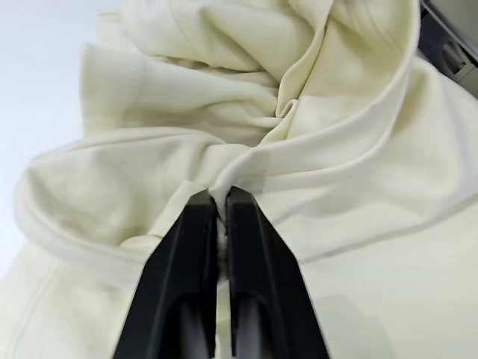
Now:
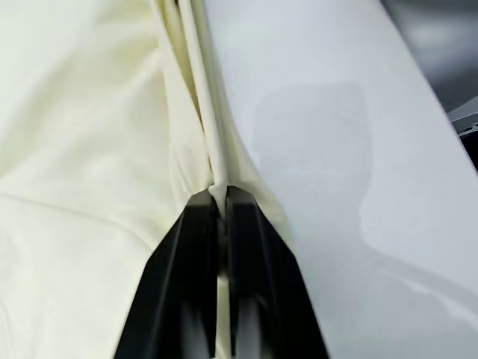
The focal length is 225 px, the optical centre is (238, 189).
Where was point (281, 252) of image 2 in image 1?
on the gripper
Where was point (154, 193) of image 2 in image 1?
[354, 279]
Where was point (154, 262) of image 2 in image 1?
on the gripper
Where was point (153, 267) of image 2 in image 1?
on the gripper
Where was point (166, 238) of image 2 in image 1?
on the gripper
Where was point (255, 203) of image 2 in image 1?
on the gripper
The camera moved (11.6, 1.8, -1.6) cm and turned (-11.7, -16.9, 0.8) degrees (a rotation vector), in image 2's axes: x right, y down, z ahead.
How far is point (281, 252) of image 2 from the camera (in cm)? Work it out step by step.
Same point in image 1: it moves with the camera, so can't triangulate
Estimated depth: about 6.3 cm
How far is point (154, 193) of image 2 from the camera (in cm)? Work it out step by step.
Same point in image 1: (354, 279)
Lens distortion: small
Without the rotation = (354, 279) rotated by (11.7, 16.9, -0.8) degrees = (445, 240)
Shift in x = 445 - 154 = 291 px
Pixels from centre = 445 - 238 = 207 px
Depth = (focal length * move right - pixels from centre * move ahead) / shift = (225 * 11.6 - 207 * (-1.6)) / 291 = (2610 - (-331.2)) / 291 = 2941.2 / 291 = 10.1 cm
